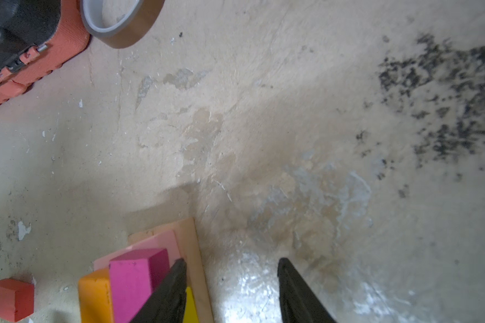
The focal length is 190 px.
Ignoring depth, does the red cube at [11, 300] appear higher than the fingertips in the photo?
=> no
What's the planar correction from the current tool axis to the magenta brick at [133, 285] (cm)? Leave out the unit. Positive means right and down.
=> -4.8, 0.6
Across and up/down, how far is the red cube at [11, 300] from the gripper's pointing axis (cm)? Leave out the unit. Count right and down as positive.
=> -22.5, 11.7
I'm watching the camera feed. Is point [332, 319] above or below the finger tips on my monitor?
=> below
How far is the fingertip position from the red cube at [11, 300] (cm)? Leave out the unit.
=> 25.9
